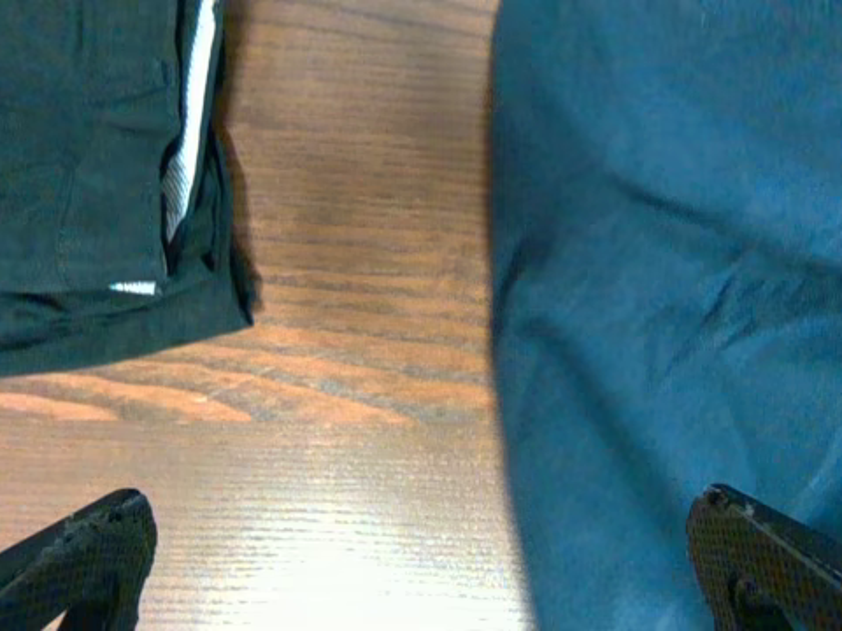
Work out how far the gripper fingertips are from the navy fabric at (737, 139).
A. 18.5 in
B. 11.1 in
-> B.
